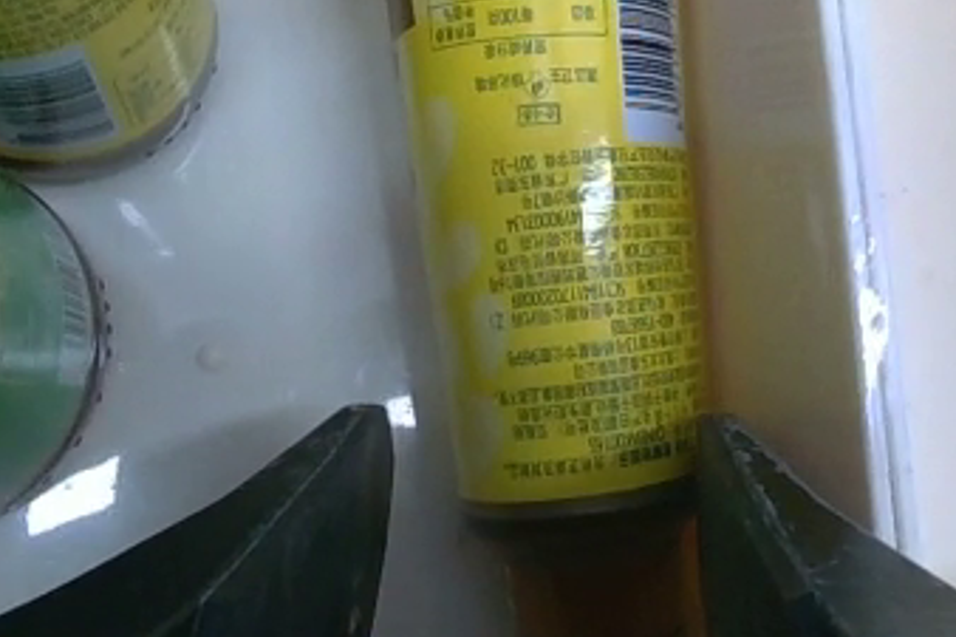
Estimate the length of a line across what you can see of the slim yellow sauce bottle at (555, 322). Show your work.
Physical size ≈ 3.5 cm
Endpoints: (441, 335), (697, 308)
Size in pixels = √((697 − 441)² + (335 − 308)²) = 257 px
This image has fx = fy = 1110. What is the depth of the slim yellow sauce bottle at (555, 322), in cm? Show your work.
Depth = focal length × physical size ÷ size in pixels = 1110 × 3.5 ÷ 257 = 15.1 cm
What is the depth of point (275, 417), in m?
0.169
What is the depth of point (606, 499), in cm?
14.3
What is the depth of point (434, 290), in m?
0.154
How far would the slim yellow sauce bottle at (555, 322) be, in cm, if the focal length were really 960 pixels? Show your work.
Depth = focal length × physical size ÷ size in pixels = 960 × 3.5 ÷ 257 = 13.1 cm
